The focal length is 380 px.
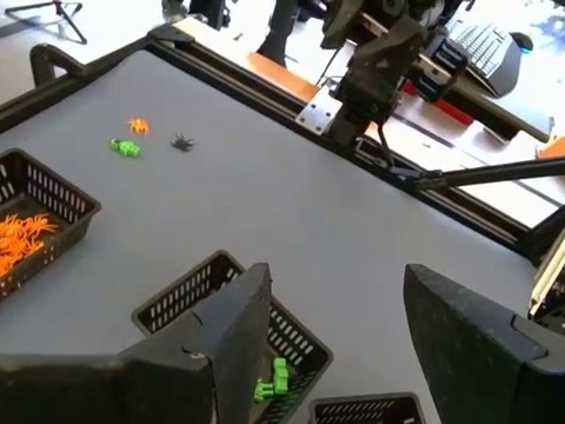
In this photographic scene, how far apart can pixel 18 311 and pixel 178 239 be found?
0.167 meters

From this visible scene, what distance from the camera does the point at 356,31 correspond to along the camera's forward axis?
0.377m

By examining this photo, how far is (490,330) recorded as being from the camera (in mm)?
65

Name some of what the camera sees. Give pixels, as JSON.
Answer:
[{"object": "green basket", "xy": [265, 343]}]

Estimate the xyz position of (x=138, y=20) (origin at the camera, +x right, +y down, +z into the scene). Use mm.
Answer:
(-869, -1155, 2314)

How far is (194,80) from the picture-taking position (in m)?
0.649

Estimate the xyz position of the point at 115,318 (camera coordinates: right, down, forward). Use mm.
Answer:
(-163, 104, 374)

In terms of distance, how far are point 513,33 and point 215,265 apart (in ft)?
4.387

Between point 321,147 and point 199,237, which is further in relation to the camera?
point 321,147

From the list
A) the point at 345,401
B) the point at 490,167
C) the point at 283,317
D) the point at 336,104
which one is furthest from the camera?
the point at 336,104

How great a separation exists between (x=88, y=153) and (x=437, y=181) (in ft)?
1.704

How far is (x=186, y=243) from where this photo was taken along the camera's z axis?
1.484ft

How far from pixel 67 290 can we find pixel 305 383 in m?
0.248

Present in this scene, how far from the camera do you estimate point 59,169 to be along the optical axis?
458 mm

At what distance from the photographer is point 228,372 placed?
0.220 ft

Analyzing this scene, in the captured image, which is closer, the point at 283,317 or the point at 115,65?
the point at 283,317

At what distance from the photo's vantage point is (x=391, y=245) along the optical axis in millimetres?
558

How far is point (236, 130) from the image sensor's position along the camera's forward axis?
0.605 meters
